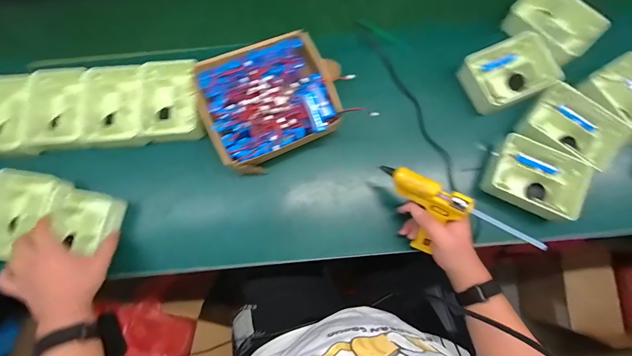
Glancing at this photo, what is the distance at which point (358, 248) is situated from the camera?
605 millimetres

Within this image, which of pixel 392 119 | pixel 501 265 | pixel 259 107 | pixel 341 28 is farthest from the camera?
pixel 501 265

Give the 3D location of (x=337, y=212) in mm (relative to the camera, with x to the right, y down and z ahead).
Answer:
(42, 68, 618)

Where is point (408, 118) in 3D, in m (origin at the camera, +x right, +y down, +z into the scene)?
(0.173, -0.111, 0.586)

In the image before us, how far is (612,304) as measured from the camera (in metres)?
0.900

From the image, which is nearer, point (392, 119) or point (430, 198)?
point (430, 198)

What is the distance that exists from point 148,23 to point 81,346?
672 mm

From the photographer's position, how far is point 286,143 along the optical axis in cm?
52.4

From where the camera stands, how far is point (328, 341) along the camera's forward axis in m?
0.442

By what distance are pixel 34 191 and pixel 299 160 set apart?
47.3 cm

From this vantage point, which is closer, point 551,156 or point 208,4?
point 551,156

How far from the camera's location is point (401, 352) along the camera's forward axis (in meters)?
0.393

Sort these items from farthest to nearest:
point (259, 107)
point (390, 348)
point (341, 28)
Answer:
1. point (341, 28)
2. point (259, 107)
3. point (390, 348)

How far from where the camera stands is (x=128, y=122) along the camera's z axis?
591mm

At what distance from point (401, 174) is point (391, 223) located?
0.158m

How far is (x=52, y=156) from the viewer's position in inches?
23.87

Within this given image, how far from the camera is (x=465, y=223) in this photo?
18.77 inches

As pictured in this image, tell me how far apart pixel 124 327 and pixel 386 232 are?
2.615ft

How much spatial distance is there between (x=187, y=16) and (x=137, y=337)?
879 mm

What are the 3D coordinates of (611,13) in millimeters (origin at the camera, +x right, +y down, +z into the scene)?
(1077, -600, 1137)

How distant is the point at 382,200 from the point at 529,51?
0.394 m

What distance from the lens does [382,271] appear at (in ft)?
2.035

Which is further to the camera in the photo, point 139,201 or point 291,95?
point 139,201
